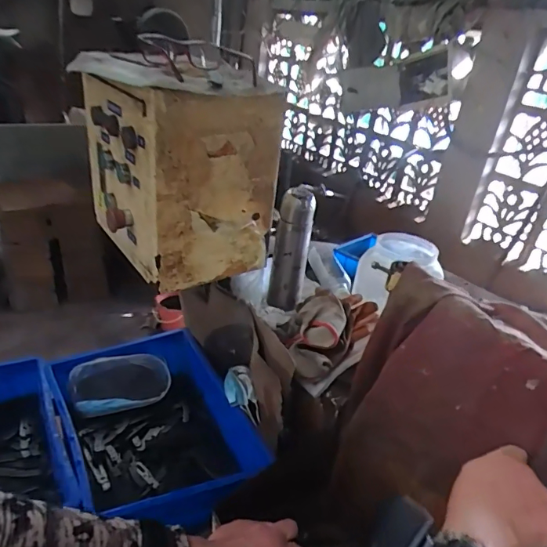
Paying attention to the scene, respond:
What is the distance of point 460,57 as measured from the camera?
7.862ft

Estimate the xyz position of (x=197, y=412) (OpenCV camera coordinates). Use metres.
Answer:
(-0.158, 0.291, 0.934)

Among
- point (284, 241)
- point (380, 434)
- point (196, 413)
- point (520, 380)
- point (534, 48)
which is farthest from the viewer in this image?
point (534, 48)

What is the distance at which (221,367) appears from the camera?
3.031 feet

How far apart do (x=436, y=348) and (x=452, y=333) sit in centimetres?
2.9

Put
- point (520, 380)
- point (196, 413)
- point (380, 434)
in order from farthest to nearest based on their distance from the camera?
point (196, 413) → point (380, 434) → point (520, 380)

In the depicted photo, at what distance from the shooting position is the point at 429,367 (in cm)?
57.3

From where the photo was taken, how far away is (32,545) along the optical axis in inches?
14.21

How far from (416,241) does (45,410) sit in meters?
0.76

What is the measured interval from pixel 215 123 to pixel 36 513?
457 mm

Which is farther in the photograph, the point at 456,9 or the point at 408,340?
the point at 456,9

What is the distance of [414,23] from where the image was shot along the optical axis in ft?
8.20

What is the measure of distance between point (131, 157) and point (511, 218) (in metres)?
2.38

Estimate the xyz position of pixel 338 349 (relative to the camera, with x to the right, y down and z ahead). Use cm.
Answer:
(10.9, 12.6, 74.4)

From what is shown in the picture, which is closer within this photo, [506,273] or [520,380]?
[520,380]

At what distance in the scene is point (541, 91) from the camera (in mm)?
2232

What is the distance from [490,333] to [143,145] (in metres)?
0.51

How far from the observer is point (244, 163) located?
2.095 feet

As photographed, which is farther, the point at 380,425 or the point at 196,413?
the point at 196,413

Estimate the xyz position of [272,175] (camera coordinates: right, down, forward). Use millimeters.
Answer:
(-2, -149, 676)

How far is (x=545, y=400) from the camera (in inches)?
19.72

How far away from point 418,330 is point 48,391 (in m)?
0.68

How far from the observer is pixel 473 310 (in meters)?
0.59
